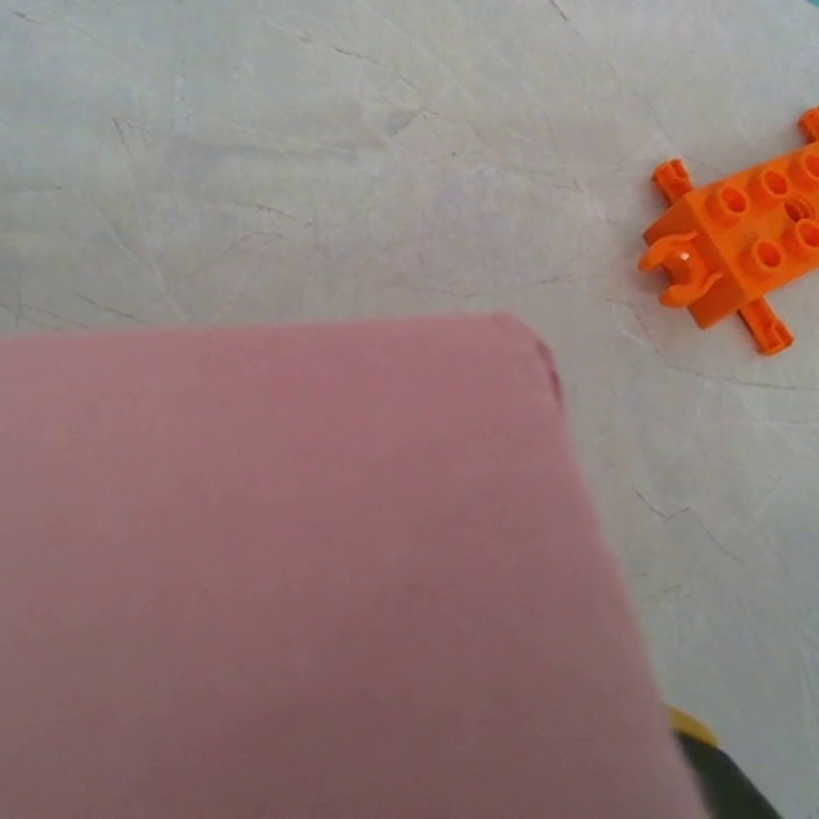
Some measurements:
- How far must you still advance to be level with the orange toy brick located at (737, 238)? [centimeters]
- approximately 10.2 centimeters
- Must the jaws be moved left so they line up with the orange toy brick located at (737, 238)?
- nope
